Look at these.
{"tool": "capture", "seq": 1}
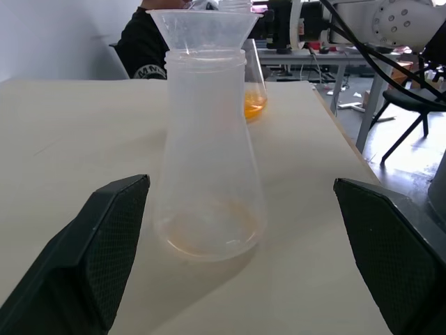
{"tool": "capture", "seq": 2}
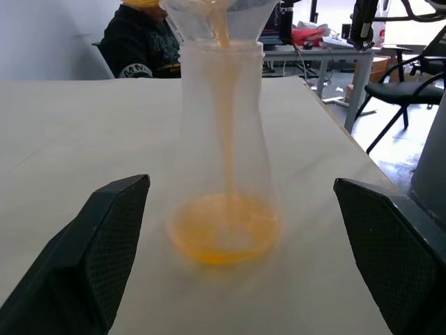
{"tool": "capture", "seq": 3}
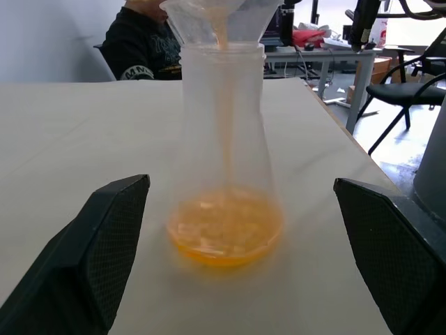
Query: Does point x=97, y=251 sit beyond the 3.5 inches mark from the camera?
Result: No.
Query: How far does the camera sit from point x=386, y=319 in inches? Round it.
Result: Around 3 inches.
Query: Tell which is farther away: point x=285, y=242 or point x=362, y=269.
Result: Point x=285, y=242.
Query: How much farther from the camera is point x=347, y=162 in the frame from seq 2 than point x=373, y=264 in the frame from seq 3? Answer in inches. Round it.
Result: 10 inches.
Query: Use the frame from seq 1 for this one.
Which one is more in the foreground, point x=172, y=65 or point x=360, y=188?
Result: Point x=360, y=188.
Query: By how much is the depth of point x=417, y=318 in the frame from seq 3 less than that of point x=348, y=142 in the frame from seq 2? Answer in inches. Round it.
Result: 12 inches.
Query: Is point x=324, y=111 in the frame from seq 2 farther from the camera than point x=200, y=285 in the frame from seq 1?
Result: Yes.
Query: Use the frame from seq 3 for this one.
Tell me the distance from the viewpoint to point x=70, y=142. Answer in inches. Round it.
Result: Around 15 inches.
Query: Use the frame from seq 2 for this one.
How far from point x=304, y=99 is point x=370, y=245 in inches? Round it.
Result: Around 19 inches.
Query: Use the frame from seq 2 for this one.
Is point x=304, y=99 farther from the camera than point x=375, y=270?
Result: Yes.
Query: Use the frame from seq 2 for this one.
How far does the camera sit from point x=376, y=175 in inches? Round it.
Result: Around 11 inches.
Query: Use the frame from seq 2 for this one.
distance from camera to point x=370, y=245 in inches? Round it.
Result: Around 3 inches.
